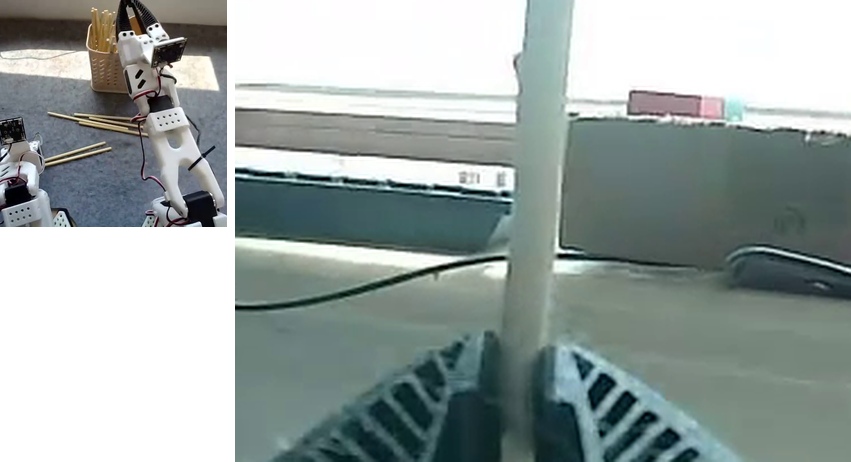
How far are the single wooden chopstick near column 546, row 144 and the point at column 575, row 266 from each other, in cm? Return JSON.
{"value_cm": 23.7}
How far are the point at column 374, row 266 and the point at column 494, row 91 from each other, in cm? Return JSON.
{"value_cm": 43.8}
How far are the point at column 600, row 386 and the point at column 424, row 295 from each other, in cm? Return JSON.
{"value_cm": 24.6}
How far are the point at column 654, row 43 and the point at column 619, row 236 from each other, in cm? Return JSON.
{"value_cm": 40.3}
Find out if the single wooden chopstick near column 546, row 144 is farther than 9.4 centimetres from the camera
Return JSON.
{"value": true}
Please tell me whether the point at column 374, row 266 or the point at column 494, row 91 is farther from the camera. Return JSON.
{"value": "point at column 494, row 91"}
